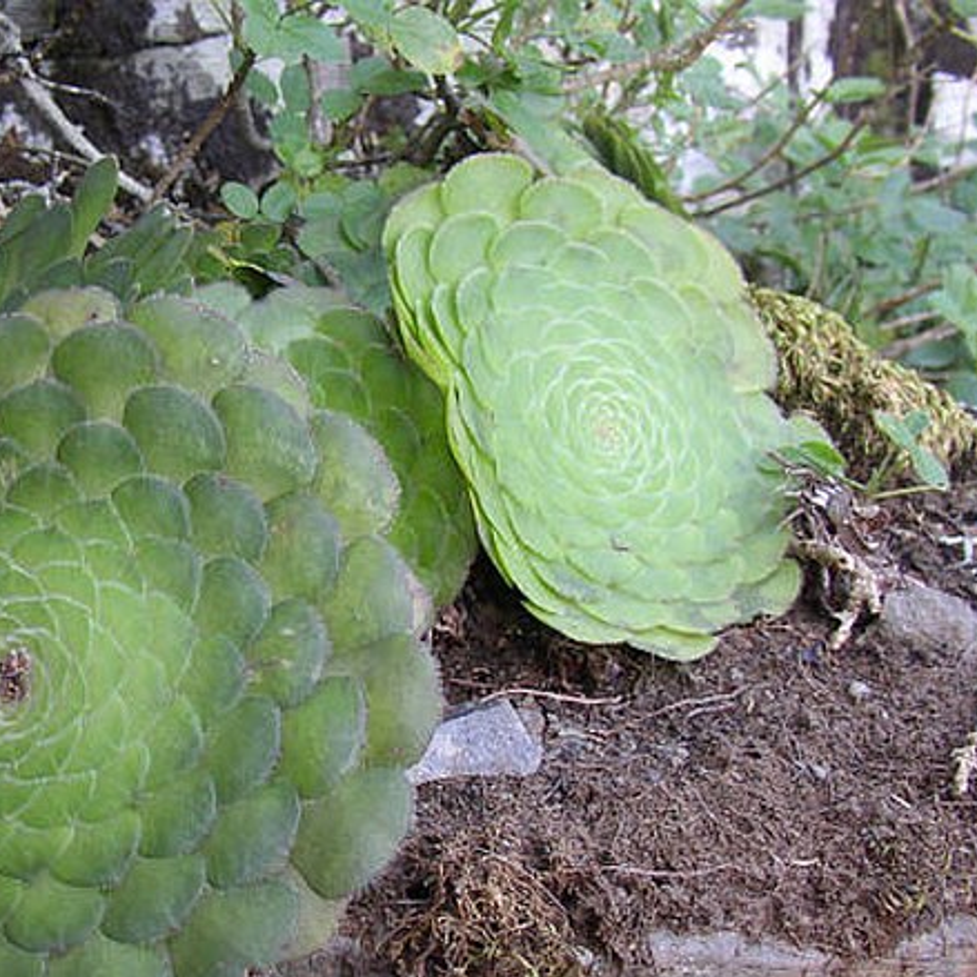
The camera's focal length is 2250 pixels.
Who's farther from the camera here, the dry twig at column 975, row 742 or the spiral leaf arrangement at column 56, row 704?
The dry twig.
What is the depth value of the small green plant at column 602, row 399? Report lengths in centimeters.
98 cm.
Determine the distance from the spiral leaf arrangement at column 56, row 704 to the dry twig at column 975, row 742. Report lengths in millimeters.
406 mm.
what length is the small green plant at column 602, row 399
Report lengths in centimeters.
23 cm.
